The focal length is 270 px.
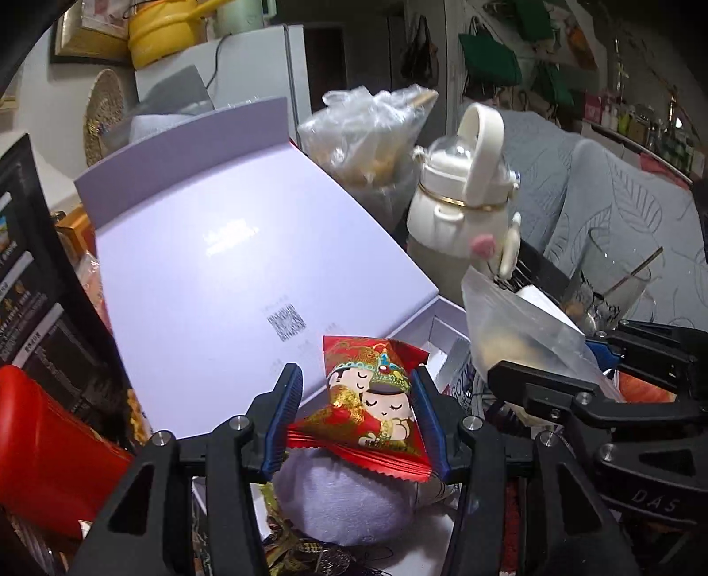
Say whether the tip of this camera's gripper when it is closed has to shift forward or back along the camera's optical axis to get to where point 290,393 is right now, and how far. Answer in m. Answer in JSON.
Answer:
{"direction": "back", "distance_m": 0.034}

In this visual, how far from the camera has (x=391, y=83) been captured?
214.9cm

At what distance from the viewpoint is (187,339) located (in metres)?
0.146

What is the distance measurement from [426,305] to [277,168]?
7.20 inches

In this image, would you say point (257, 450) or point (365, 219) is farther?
point (365, 219)

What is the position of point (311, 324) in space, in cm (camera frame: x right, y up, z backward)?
(-2.6, -1.5, -17.1)

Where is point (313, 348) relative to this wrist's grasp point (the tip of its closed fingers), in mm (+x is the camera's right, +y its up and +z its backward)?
(-24, 5, -34)

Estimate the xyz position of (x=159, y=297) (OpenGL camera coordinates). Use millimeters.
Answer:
(-132, 1, -152)

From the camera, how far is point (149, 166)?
0.551 feet

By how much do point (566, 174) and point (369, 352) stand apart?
2.145ft

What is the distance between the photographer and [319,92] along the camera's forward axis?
2710 mm

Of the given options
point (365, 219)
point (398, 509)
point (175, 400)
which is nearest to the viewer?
point (398, 509)

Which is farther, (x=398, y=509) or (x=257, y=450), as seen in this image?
(x=398, y=509)

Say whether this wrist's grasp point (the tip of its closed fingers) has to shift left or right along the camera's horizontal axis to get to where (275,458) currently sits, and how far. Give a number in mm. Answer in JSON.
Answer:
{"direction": "left", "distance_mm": 23}

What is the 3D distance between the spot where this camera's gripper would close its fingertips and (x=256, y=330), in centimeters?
6.8

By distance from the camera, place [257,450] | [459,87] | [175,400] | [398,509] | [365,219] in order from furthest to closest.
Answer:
[459,87], [365,219], [175,400], [398,509], [257,450]

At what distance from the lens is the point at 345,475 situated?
0.314 ft

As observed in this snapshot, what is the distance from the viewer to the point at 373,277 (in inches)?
7.81

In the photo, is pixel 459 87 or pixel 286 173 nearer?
pixel 286 173

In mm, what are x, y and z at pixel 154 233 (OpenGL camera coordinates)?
(-158, 53, -170)

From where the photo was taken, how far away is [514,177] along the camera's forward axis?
0.605 feet

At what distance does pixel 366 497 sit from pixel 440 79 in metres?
2.107

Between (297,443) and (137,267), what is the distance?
173 millimetres

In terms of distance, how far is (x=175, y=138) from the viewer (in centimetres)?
17.0

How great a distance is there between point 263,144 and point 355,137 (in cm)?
9.5

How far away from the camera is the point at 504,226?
20.0 centimetres

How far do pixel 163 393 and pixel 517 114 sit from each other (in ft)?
3.013
